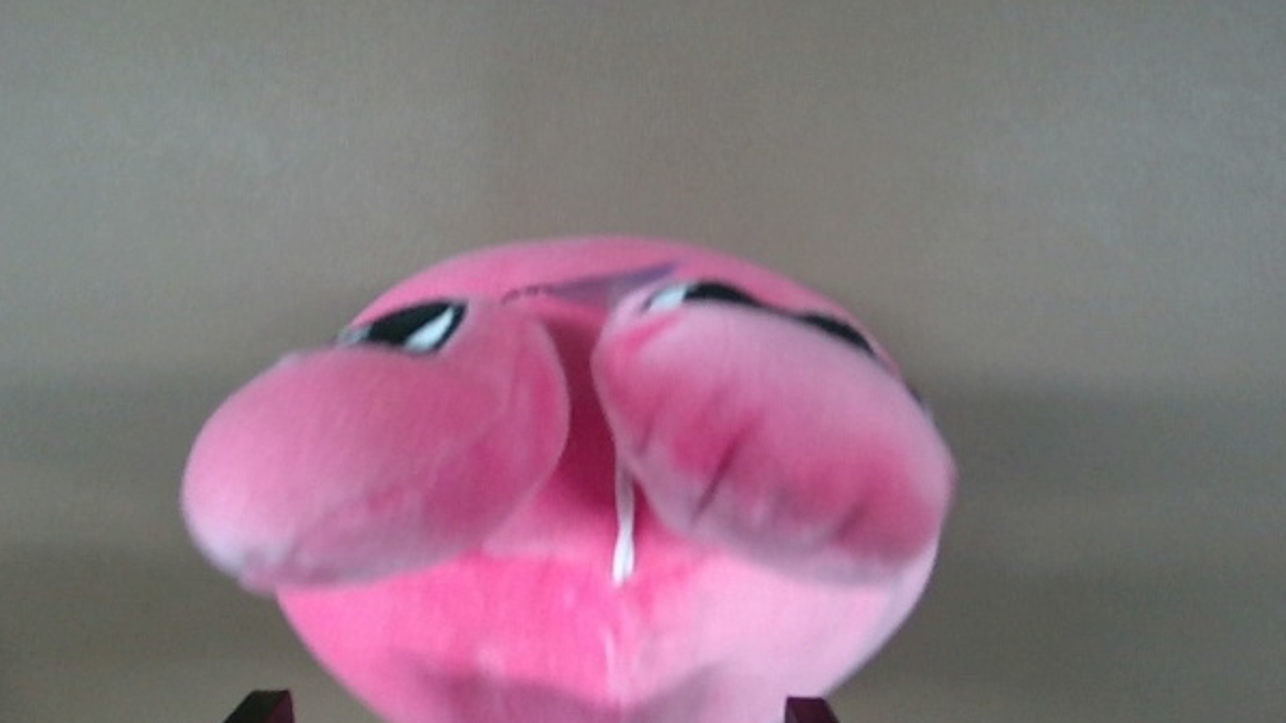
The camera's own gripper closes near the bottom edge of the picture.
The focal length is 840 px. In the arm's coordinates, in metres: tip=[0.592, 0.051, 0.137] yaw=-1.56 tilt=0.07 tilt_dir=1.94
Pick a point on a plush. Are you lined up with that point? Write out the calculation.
Plush: pixel (605, 495)
Spot straight below the gripper: (550, 710)
Offset right in the picture ≈ 0.013 m
Offset up in the picture ≈ 0.047 m
Picture right, in the arm's axes = (cos(yaw), sin(yaw)) = (cos(-1.56), sin(-1.56)) = (0.011, -1.000)
Picture up, in the arm's axes = (-sin(yaw), cos(yaw)) = (1.000, 0.011)
Move = offset right * picture right + offset up * picture up = 0.013 * (0.011, -1.000) + 0.047 * (1.000, 0.011) = (0.047, -0.012) m
Target = tip + move = (0.592, 0.051) + (0.047, -0.012) = (0.639, 0.039) m
Distance to move = sqrt(0.047^2 + (-0.012)^2) = 0.049 m
Lined up (within 0.02 m)? 0.049 >= 0.02, so no
